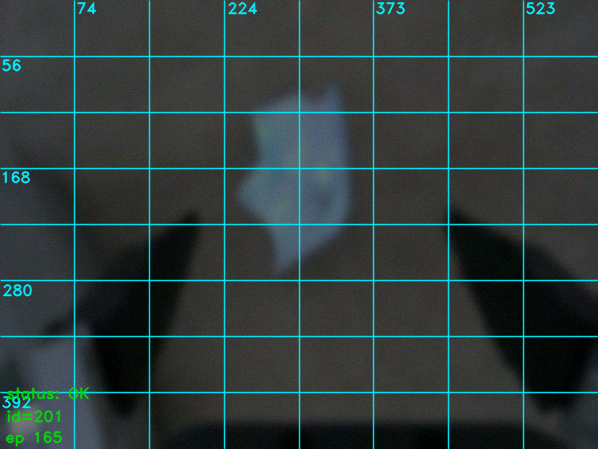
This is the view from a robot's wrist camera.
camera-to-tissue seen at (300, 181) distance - 28.3 cm
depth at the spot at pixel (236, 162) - 30.8 cm
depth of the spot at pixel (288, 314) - 28.8 cm
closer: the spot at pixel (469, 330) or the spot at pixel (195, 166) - the spot at pixel (469, 330)
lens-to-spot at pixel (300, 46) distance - 31.3 cm
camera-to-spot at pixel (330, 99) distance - 29.4 cm
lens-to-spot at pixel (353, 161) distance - 29.1 cm
